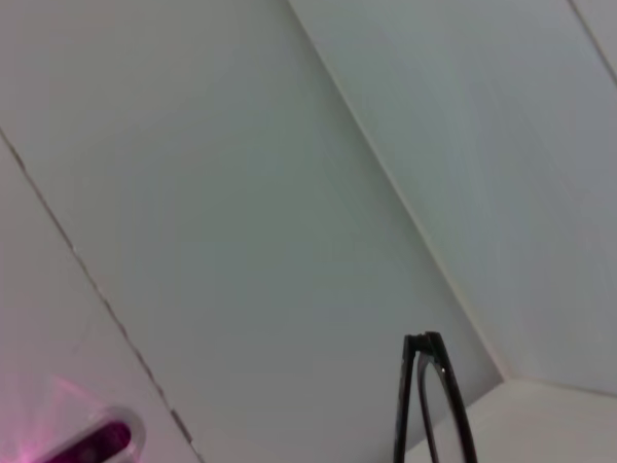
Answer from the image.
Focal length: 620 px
camera proximity the spot at (121, 11) vs the spot at (513, 84) = the spot at (513, 84)
the spot at (564, 368) camera depth = 29.8 inches
distance between the spot at (182, 130) and the spot at (513, 84) = 14.7 inches
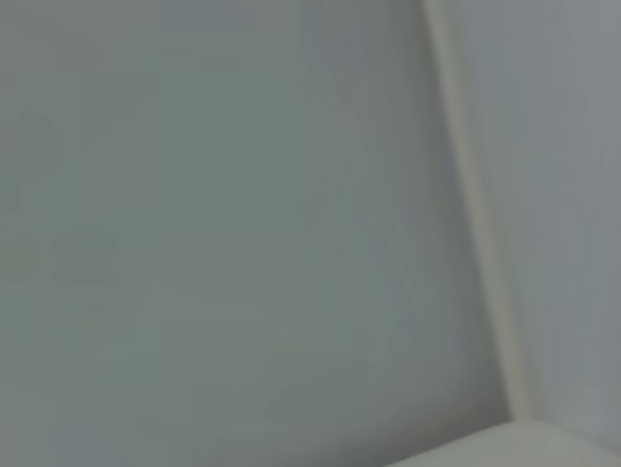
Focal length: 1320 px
the spot at (284, 308) camera depth = 31.0 inches
distance between the spot at (524, 286) and the spot at (510, 121) = 4.3 inches
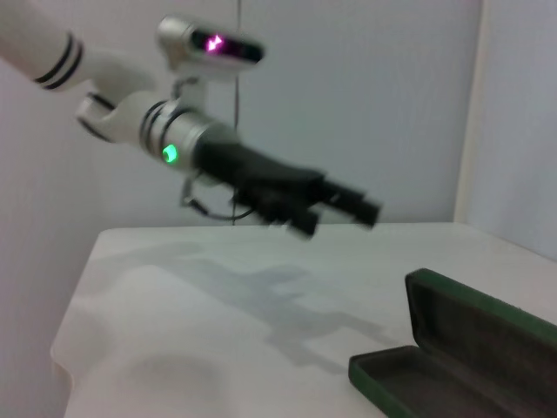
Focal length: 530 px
the spot at (533, 180) camera depth = 29.2 inches
distance between the spot at (533, 180) and the spot at (446, 287) = 17.4 inches
